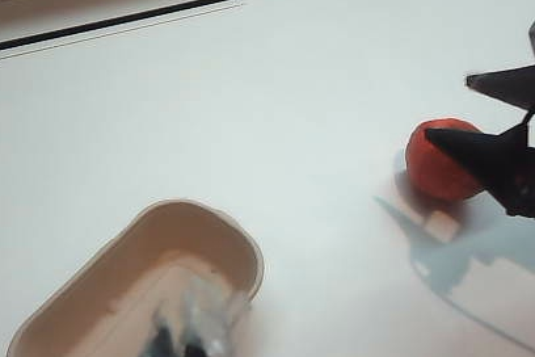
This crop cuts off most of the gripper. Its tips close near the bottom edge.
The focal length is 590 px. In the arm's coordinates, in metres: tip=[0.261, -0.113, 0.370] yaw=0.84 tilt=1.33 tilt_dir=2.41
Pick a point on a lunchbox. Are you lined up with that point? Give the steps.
Lunchbox: pixel (97, 302)
Spot straight below the gripper: below the image
Error right in the image ≈ -0.094 m
Error up in the image ≈ 0.189 m
Image right, in the arm's axes = (cos(yaw), sin(yaw)) = (cos(0.84), sin(0.84)) = (0.667, 0.745)
Image up, in the arm's axes = (-sin(yaw), cos(yaw)) = (-0.745, 0.667)
Move = error right · image right + error up · image up = -0.094 · (0.667, 0.745) + 0.189 · (-0.745, 0.667) = (-0.204, 0.056) m
Goal = tip + move = (0.261, -0.113) + (-0.204, 0.056) = (0.057, -0.057) m
Distance to move = √((-0.204)² + 0.056²) = 0.212 m
Lined up (within 0.02 m)? 0.212 ≥ 0.02, so no
